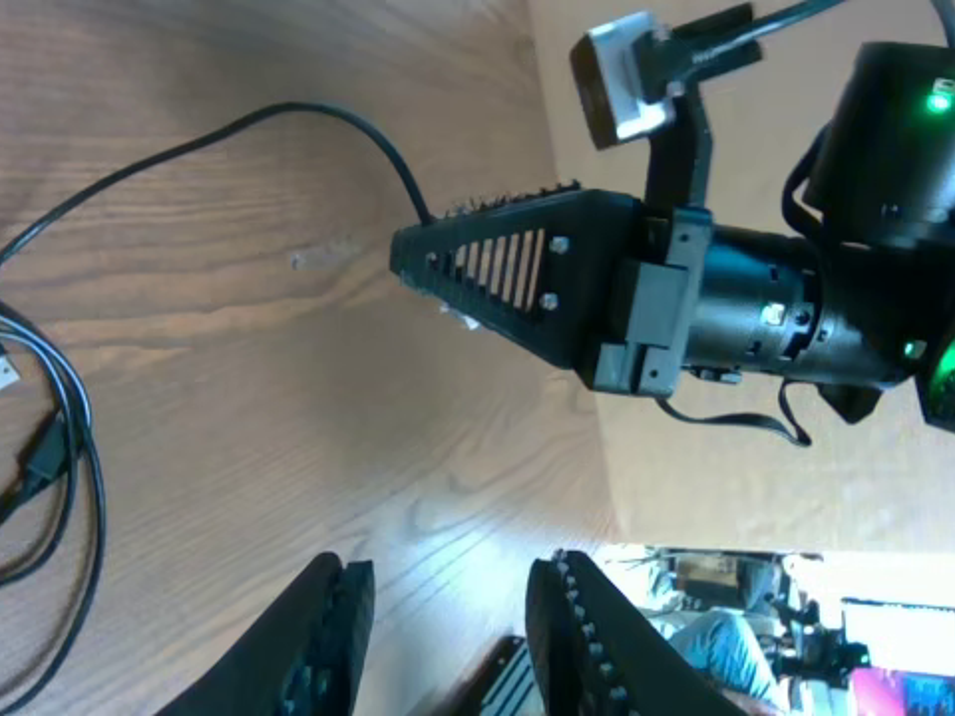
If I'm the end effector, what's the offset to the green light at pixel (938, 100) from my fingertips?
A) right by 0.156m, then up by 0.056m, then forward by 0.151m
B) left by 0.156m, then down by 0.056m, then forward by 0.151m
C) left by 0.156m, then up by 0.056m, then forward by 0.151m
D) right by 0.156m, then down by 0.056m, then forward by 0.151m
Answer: A)
